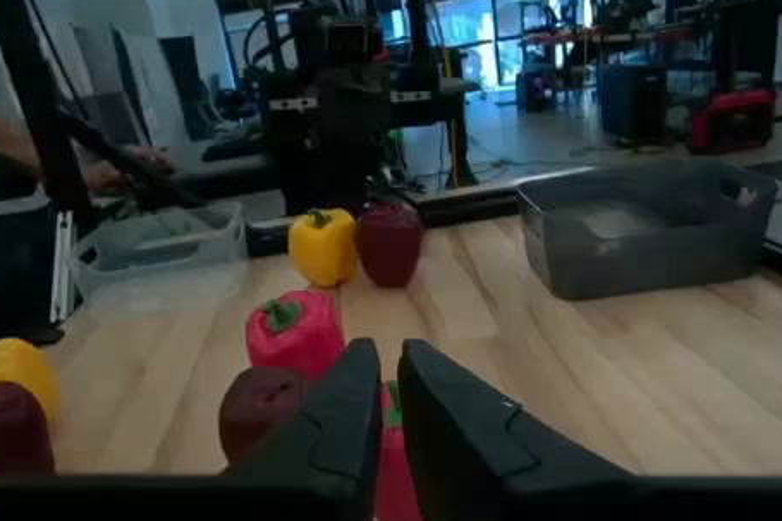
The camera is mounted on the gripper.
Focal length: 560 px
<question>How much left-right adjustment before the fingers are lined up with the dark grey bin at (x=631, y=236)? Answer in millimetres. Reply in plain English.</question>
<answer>To line the gripper up with the dark grey bin at (x=631, y=236), it needs to move 235 mm to the right.</answer>
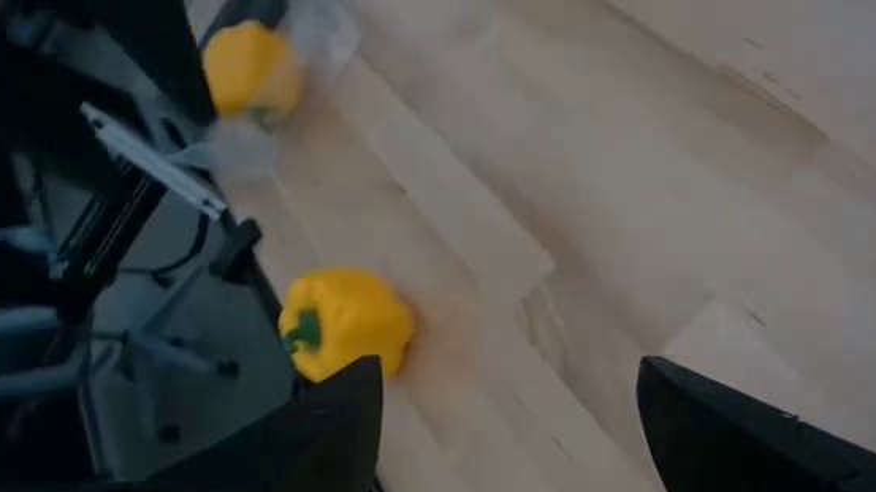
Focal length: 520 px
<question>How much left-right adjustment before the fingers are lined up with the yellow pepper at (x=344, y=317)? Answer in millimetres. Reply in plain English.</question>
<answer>To line the gripper up with the yellow pepper at (x=344, y=317), it needs to move 82 mm to the left.</answer>
